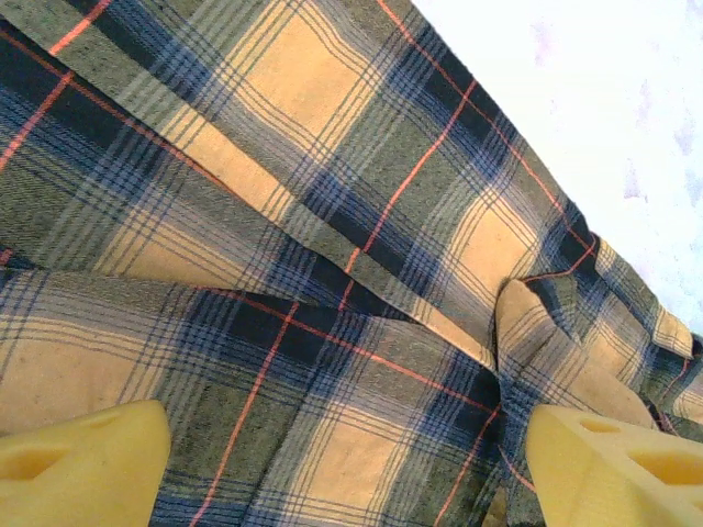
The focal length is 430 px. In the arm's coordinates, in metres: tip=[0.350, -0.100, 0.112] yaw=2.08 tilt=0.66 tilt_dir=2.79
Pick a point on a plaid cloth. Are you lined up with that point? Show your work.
Plaid cloth: at (279, 225)
Where the gripper would land, going straight down: (233, 344)
Offset right in the image ≈ 0.021 m
Offset up in the image ≈ 0.048 m
Image right, in the arm's axes = (cos(yaw), sin(yaw)) = (cos(2.08), sin(2.08)) = (-0.487, 0.873)
Image up, in the arm's axes = (-sin(yaw), cos(yaw)) = (-0.873, -0.487)
Move = offset right × image right + offset up × image up = 0.021 × (-0.487, 0.873) + 0.048 × (-0.873, -0.487) = (-0.052, -0.005) m
New position = tip + move = (0.350, -0.100) + (-0.052, -0.005) = (0.298, -0.105) m
Distance to move = √((-0.052)² + (-0.005)²) = 0.052 m
Lined up (within 0.02 m)? 0.052 ≥ 0.02, so no
